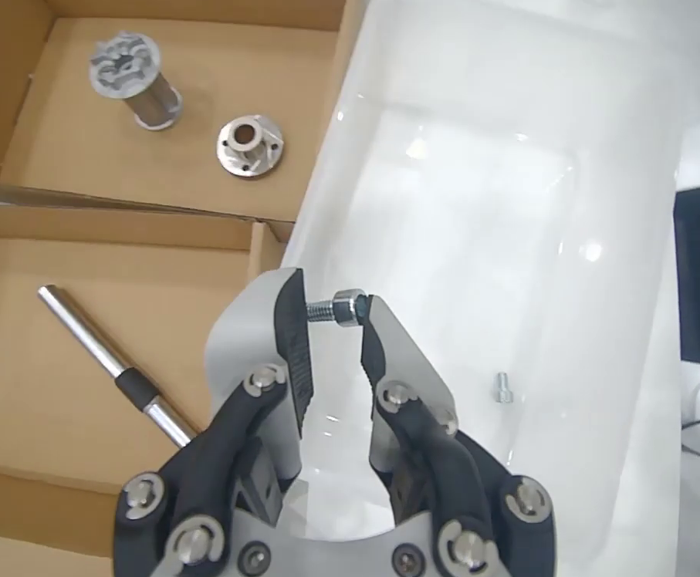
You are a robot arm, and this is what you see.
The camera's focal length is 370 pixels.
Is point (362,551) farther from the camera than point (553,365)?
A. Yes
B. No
B. No
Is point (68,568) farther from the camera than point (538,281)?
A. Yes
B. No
B. No
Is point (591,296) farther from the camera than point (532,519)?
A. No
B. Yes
B. Yes
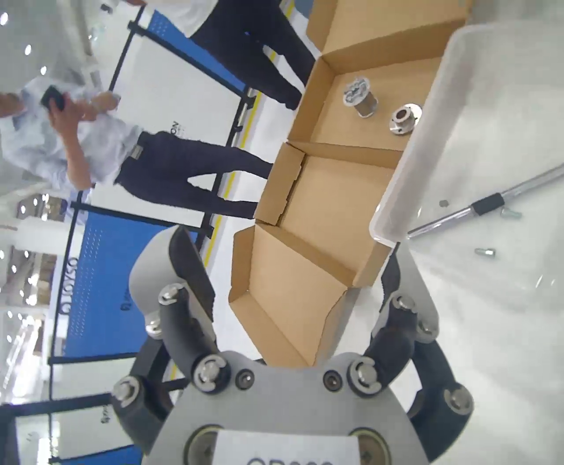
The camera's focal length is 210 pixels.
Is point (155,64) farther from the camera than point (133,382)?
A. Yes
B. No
A. Yes
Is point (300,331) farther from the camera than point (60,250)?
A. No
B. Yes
A. No
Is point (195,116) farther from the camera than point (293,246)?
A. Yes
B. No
A. Yes
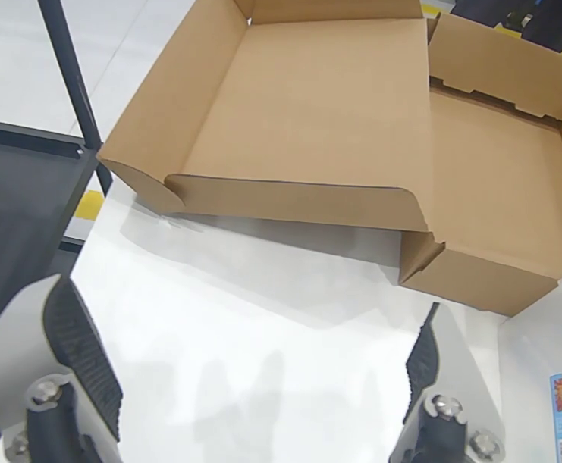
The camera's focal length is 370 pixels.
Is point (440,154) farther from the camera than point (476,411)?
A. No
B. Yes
B. Yes
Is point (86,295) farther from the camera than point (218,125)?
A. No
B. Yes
A. No
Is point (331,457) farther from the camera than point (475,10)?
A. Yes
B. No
B. No
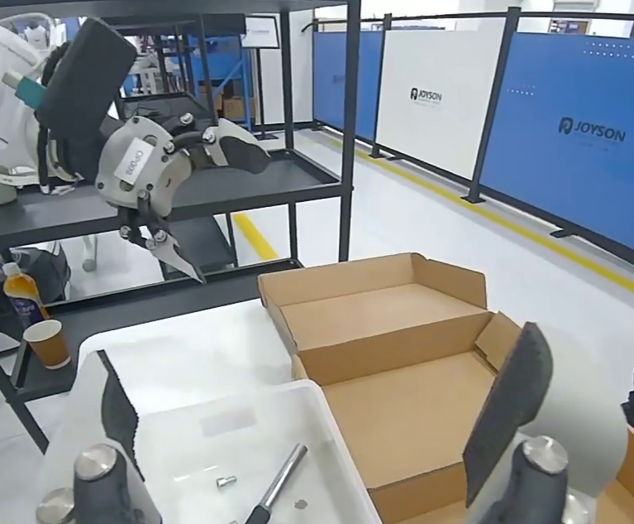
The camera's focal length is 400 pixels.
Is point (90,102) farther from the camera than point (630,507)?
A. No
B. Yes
A. No
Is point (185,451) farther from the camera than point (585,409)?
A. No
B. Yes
B. Yes
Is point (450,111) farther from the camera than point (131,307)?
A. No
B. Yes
B. Yes
